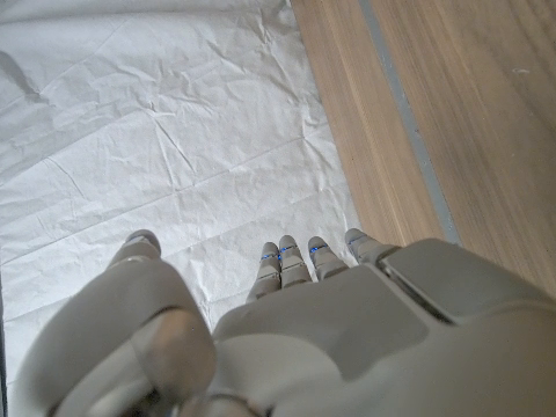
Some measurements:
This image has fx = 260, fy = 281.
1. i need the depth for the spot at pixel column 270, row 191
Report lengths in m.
0.525m
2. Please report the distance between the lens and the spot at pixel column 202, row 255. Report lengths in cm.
51.2cm
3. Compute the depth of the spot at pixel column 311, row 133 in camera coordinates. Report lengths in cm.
53.8cm
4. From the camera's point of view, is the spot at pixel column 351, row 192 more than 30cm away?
yes
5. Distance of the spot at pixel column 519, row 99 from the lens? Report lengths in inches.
5.7in
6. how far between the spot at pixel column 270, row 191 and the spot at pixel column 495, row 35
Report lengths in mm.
400mm
